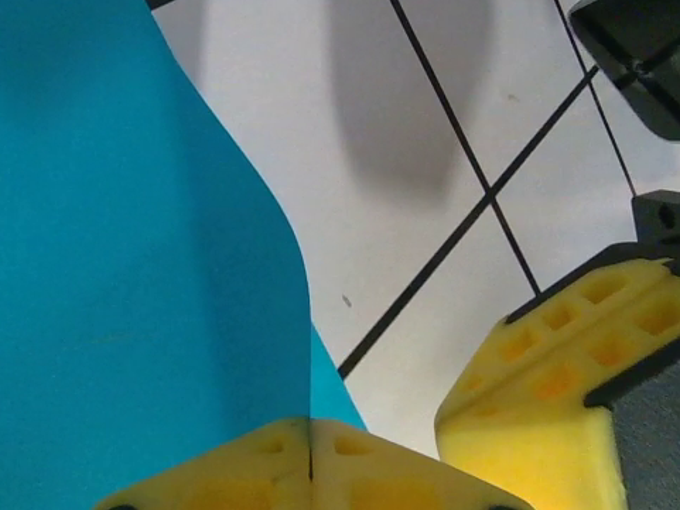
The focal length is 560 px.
Now determine: point (89, 334) or point (361, 110), which is farther from the camera? Answer: point (361, 110)
How far does point (462, 170) lie from the point of view of this shot? Answer: 0.189 m
Can you tell if point (38, 12) is more than 0.14 m away from the camera? Answer: nope
Order point (578, 369) and point (450, 497) by distance to the camera: which is closest? Answer: point (450, 497)
In this picture, how far from the camera is point (332, 406)? Answer: 0.140 m
Find the real distance, not the image one, between point (361, 110) and point (578, 369). Answer: 0.088 m
